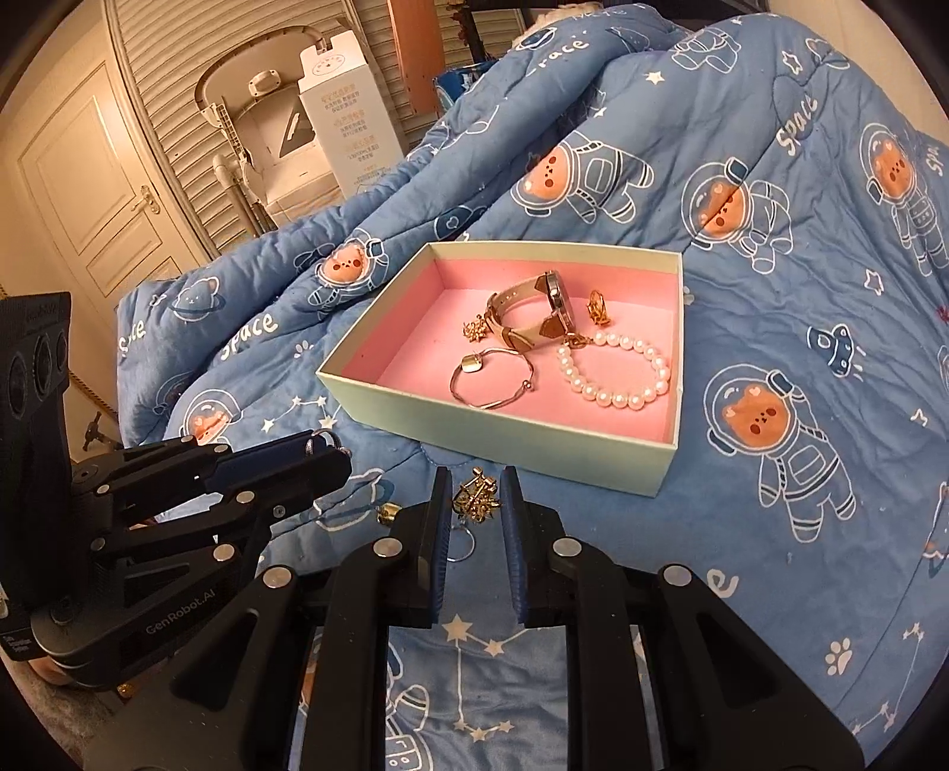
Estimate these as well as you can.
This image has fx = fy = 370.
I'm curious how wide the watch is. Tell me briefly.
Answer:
Around 5.5 cm, I'd say.
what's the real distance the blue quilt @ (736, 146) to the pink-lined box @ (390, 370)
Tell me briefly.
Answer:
The distance is about 32.2 cm.
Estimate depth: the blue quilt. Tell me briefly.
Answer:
I'd estimate 17.7 cm.
